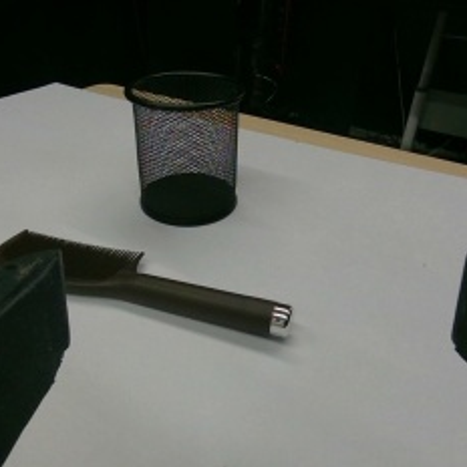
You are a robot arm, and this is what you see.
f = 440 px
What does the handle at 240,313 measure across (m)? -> around 0.020 m
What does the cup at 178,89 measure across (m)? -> around 0.074 m
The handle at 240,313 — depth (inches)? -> around 9.8 in
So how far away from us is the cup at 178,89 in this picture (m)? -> around 0.357 m
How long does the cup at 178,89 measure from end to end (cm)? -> around 12.6 cm
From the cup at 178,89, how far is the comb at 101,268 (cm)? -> around 16.3 cm
